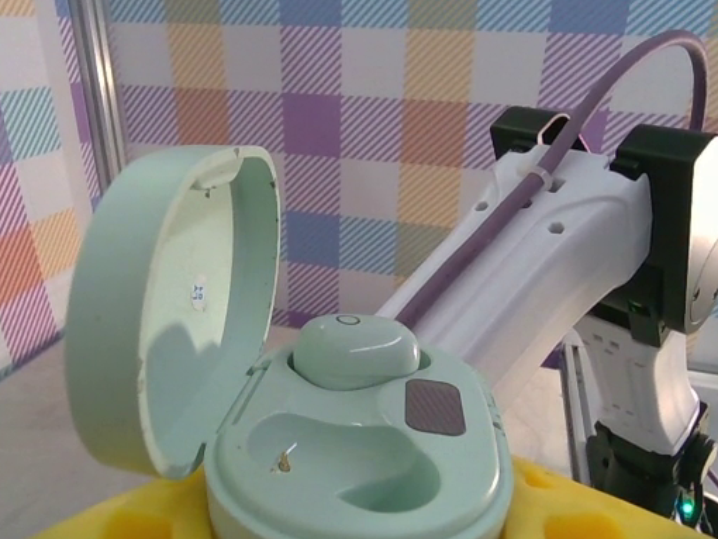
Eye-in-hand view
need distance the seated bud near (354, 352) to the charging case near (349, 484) 22 mm
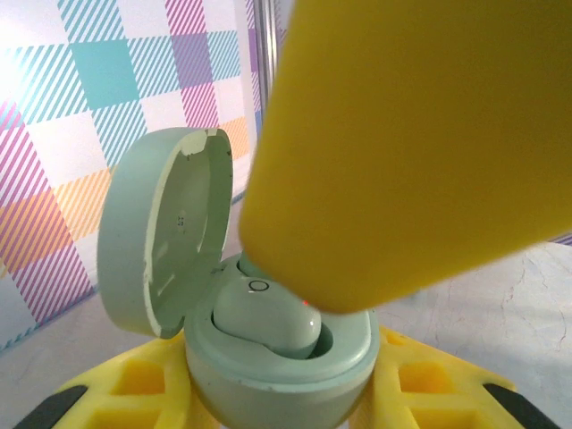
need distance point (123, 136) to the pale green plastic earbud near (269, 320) 574 mm
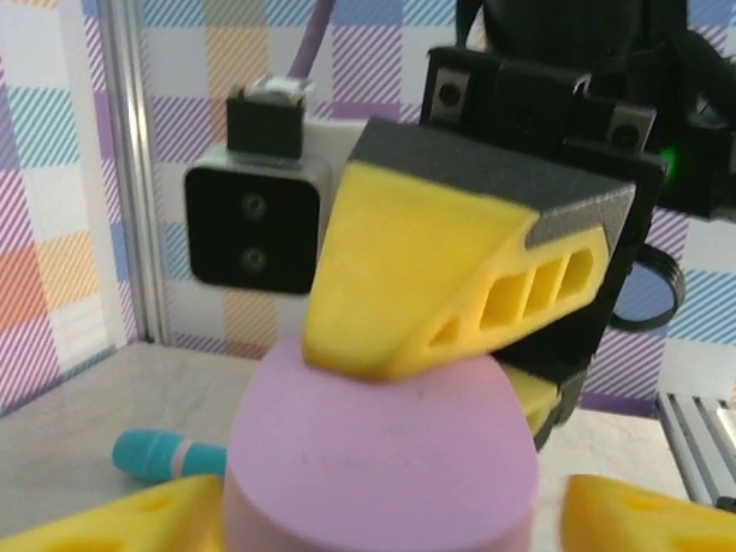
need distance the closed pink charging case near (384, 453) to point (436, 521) 11 mm
